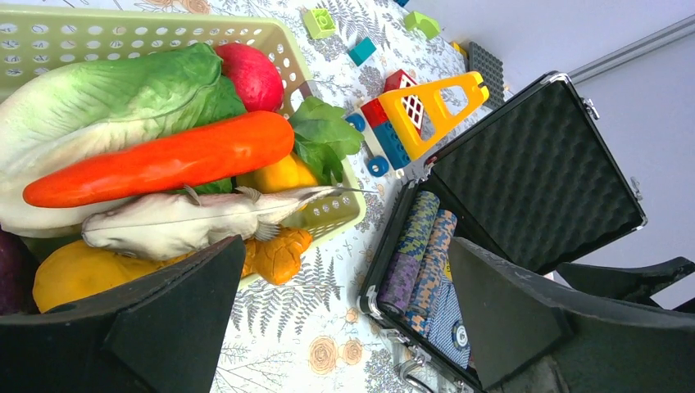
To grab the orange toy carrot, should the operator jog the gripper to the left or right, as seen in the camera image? Left
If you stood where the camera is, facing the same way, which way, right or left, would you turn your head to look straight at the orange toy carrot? Left
